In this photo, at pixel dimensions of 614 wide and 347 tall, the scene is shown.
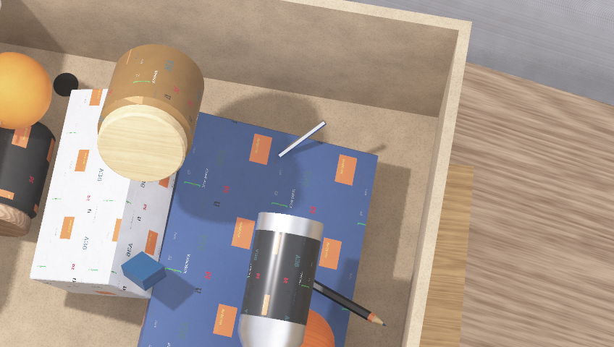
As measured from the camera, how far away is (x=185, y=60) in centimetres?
126.2

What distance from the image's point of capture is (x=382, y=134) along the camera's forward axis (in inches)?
57.35

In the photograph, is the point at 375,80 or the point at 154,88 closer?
the point at 154,88

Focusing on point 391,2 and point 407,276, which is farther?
point 391,2

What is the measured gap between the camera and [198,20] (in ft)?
4.399

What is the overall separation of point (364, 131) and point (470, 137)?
0.351 ft

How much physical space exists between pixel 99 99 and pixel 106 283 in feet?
0.592

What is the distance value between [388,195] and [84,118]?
308 mm

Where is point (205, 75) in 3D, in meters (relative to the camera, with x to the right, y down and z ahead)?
(-0.103, -0.099, 1.470)

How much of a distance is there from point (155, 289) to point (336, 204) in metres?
0.190

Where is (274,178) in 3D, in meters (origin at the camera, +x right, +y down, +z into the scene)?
(-0.031, 0.004, 1.368)

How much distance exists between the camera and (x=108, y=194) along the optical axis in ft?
4.288

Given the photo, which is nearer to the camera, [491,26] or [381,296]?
[381,296]

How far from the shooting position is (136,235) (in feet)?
4.284

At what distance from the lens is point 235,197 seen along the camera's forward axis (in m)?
1.355

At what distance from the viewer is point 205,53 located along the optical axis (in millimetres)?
1415

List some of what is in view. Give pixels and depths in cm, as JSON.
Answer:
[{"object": "pencil", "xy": [347, 303], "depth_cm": 132.3}, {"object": "block", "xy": [143, 270], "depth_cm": 127.5}]

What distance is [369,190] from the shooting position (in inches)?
54.47
